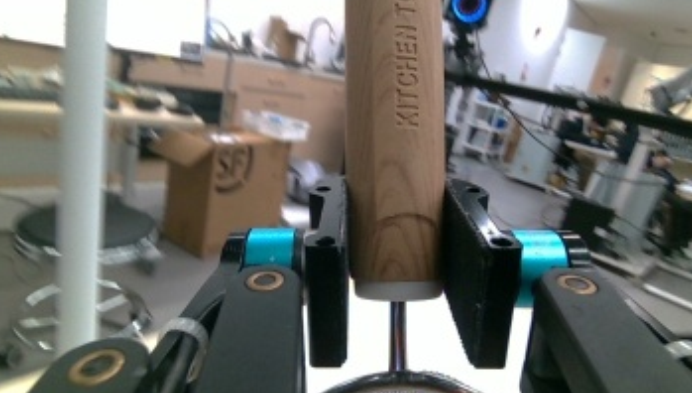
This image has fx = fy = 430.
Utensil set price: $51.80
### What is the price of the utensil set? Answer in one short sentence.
The utensil set costs $51.80.

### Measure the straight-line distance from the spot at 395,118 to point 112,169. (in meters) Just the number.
2.03

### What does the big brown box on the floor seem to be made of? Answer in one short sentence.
The box seems to be made of cardboard.

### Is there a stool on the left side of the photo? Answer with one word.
Yes

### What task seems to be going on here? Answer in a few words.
Gripping a kitchen utensil

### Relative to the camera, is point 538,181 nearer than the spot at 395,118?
Nope

